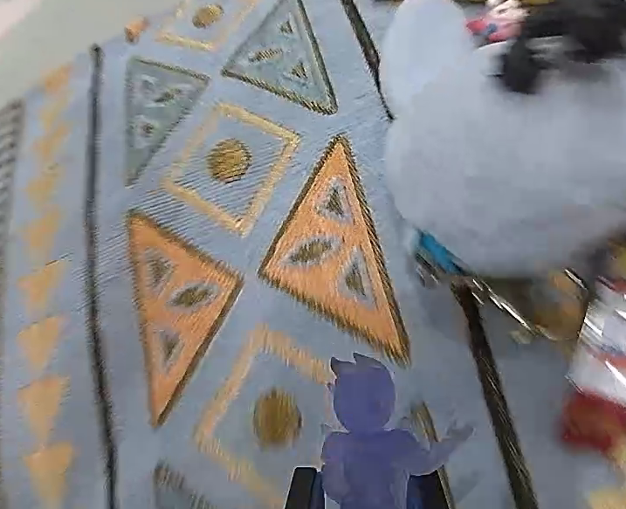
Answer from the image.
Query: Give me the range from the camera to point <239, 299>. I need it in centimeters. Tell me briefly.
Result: Roughly 16 centimetres.
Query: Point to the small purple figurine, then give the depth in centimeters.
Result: <366, 455>, 12 centimetres
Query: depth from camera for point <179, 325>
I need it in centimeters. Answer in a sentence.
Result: It's 16 centimetres away.
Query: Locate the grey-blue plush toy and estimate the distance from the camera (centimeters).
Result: <571, 167>, 10 centimetres
